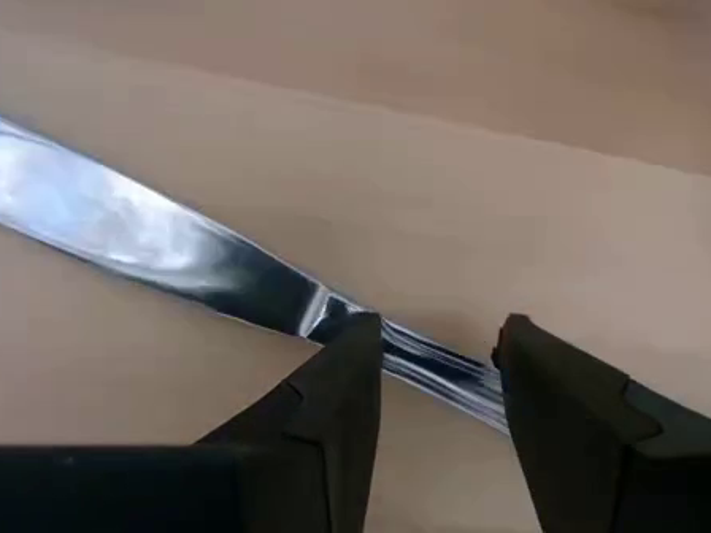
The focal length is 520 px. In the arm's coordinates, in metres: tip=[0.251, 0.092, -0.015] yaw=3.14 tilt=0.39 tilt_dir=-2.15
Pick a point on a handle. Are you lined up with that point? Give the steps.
Handle: pixel (422, 364)
Going straight down, the gripper lands at: (434, 341)
Offset right in the image: about -0.003 m
Offset up in the image: about -0.005 m
Image right, in the arm's axes = (cos(yaw), sin(yaw)) = (cos(3.14), sin(3.14)) = (-1.000, 0.002)
Image up, in the arm's axes = (-sin(yaw), cos(yaw)) = (-0.002, -1.000)
Move = offset right * image right + offset up * image up = -0.003 * (-1.000, 0.002) + (-0.005) * (-0.002, -1.000) = (0.003, 0.005) m
Goal = tip + move = (0.251, 0.092) + (0.003, 0.005) = (0.254, 0.097) m
Distance to move = sqrt(0.003^2 + 0.005^2) = 0.006 m
Lined up (within 0.02 m)? 0.006 < 0.02, so yes
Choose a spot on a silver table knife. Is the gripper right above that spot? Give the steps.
Silver table knife: pixel (115, 224)
Going straight down, the gripper lands at: (434, 341)
Offset right in the image: about -0.063 m
Offset up in the image: about 0.025 m
Image right, in the arm's axes = (cos(yaw), sin(yaw)) = (cos(3.14), sin(3.14)) = (-1.000, 0.002)
Image up, in the arm's axes = (-sin(yaw), cos(yaw)) = (-0.002, -1.000)
Move = offset right * image right + offset up * image up = -0.063 * (-1.000, 0.002) + 0.025 * (-0.002, -1.000) = (0.063, -0.025) m
Goal = tip + move = (0.251, 0.092) + (0.063, -0.025) = (0.314, 0.067) m
Distance to move = sqrt(0.063^2 + (-0.025)^2) = 0.068 m
Lined up (within 0.02 m)? 0.068 >= 0.02, so no
